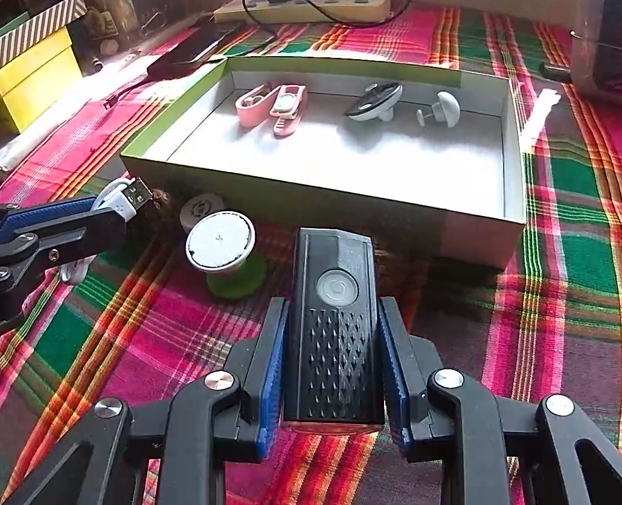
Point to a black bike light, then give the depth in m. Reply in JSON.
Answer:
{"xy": [334, 324], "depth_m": 0.104}

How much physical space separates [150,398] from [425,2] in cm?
59.2

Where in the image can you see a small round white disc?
(201, 210)

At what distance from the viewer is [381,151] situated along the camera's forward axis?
23.6cm

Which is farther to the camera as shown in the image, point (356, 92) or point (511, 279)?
point (356, 92)

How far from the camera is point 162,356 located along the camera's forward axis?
16.9 cm

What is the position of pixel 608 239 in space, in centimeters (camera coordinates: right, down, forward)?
(17.5, -0.3, 16.9)

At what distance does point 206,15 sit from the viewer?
501 millimetres

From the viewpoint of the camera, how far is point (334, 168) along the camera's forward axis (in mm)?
233

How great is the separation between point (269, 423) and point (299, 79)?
10.96 inches

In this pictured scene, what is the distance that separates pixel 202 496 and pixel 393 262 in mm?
152

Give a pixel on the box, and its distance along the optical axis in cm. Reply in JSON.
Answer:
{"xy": [319, 198], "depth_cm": 18.0}

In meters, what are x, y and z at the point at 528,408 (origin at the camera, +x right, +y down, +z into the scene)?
(0.049, 0.037, 0.070)

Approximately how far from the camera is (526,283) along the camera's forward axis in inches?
6.37

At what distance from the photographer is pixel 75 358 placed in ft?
0.562

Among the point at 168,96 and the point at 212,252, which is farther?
the point at 168,96

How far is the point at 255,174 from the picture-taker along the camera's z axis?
7.25 inches

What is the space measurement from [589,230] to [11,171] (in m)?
0.533

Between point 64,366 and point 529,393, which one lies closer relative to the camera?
point 529,393

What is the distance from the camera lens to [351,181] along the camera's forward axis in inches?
8.82
